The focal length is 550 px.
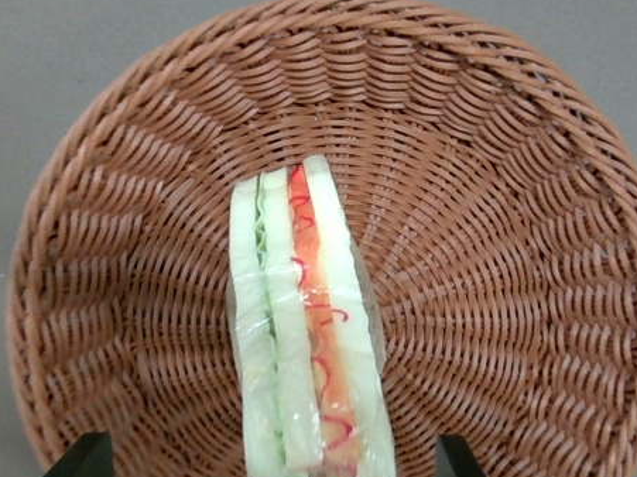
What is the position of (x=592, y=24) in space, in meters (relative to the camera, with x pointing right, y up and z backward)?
(0.139, 0.109, -0.283)

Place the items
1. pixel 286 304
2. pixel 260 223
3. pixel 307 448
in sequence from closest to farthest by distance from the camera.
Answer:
pixel 307 448 < pixel 286 304 < pixel 260 223

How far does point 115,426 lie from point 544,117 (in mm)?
246

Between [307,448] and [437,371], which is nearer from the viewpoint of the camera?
[307,448]

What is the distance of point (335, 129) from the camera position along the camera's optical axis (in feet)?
0.890

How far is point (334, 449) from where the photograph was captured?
173mm

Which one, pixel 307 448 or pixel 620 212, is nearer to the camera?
pixel 307 448

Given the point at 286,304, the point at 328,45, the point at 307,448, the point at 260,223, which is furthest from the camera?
the point at 328,45

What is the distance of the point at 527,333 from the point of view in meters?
0.275

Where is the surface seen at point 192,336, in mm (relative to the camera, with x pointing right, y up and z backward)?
(-64, -50, -278)

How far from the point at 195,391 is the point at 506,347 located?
6.33 inches

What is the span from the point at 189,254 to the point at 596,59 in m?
0.230

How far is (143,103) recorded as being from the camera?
0.234m

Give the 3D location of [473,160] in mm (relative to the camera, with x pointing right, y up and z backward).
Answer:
(77, 39, -274)

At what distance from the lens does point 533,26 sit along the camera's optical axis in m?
0.283

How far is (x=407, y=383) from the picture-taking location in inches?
10.93

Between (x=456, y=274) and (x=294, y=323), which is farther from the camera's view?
(x=456, y=274)

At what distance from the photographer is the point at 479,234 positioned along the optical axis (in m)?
0.272

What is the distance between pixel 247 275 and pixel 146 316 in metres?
0.099

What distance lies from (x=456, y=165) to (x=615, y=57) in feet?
0.335

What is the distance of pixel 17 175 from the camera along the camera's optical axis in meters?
0.284

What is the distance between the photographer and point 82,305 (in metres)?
0.258

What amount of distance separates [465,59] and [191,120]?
124mm
